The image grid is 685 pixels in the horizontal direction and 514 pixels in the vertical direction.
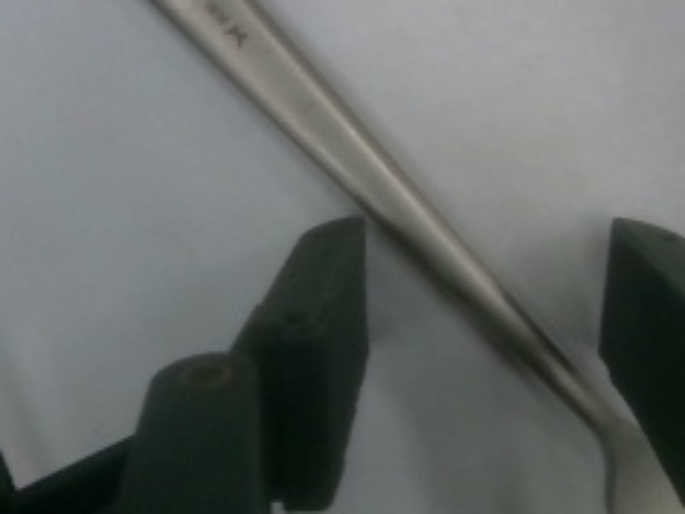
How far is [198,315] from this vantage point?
11.5cm

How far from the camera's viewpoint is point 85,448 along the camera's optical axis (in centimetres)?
12.1

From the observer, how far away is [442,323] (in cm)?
11.0

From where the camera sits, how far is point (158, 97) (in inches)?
4.30

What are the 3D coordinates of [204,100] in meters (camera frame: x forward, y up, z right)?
(0.109, 0.026, -0.023)

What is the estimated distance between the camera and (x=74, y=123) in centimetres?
11.2

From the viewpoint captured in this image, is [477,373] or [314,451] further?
[477,373]

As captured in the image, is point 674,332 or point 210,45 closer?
point 674,332

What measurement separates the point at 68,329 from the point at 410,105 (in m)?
0.071

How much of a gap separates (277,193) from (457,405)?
0.160ft

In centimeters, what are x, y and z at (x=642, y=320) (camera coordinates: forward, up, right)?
(7.7, -0.8, 3.9)

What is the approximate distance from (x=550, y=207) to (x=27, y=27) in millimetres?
92

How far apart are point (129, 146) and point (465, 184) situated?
57 mm

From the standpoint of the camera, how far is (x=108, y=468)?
0.218 feet

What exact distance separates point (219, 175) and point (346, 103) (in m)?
0.025

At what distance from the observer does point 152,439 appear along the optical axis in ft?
0.192

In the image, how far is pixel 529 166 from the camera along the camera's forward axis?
0.342 ft

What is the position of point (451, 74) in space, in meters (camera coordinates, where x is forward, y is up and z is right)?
(0.103, 0.031, 0.018)

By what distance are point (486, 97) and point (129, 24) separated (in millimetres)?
60

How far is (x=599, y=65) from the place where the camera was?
100mm
